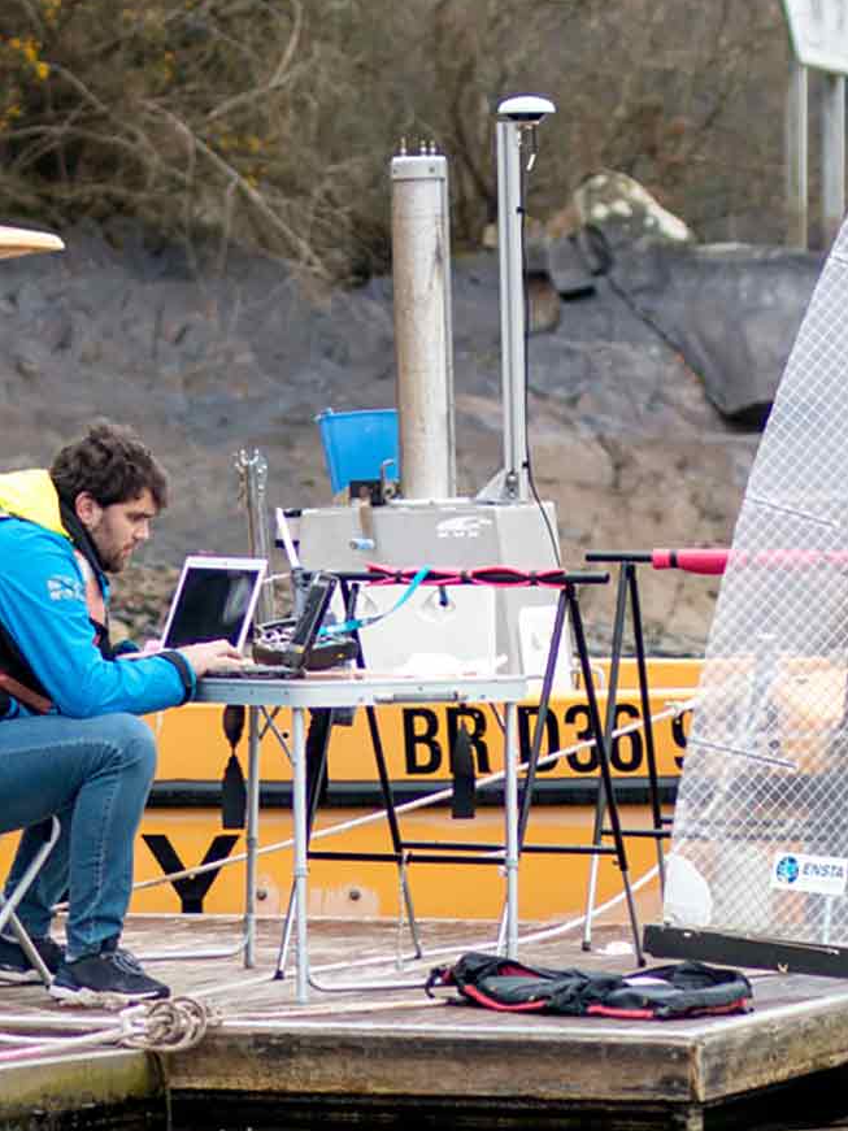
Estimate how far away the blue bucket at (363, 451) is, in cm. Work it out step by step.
Edge pixels: (344, 410), (344, 493)
Real size ≈ 20.2 cm
Size in pixels = 493 - 410 = 83 px
Focal length ≈ 7220 px
Distance from the camera = focal length · real size / size in pixels = 7220 · 20.2 / 83 = 1757.2 cm
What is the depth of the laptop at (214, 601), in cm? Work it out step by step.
Edge pixels: (165, 646), (266, 561)
Real size ≈ 28.2 cm
Size in pixels = √((266 - 165)² + (646 - 561)²) = 132 px
Distance from the camera = focal length · real size / size in pixels = 7220 · 28.2 / 132 = 1542.5 cm
